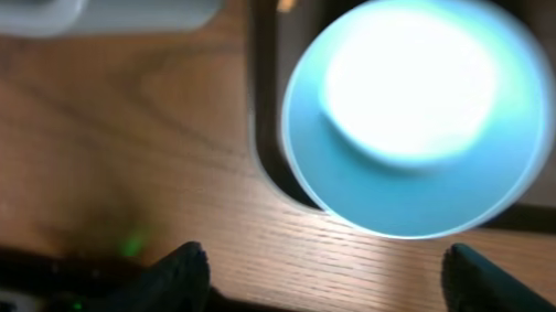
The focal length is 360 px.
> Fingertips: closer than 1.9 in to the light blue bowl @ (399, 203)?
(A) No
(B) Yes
(A)
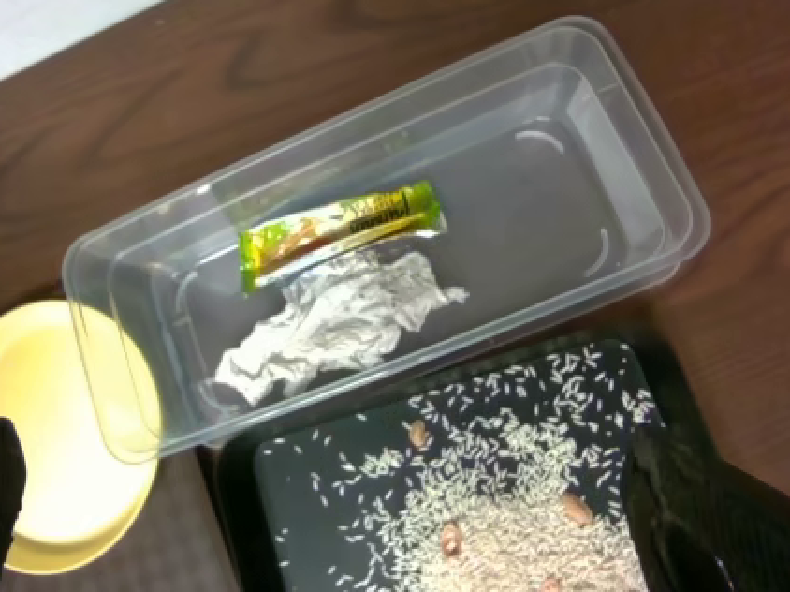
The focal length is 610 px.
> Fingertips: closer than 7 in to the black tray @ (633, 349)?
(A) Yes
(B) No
(B)
